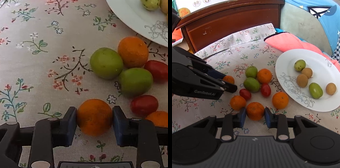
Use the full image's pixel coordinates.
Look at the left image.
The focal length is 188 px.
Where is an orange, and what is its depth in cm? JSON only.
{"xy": [95, 116], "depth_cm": 13.6}
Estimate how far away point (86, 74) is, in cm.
20.0
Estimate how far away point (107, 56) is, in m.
0.18
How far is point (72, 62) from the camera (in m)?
0.21
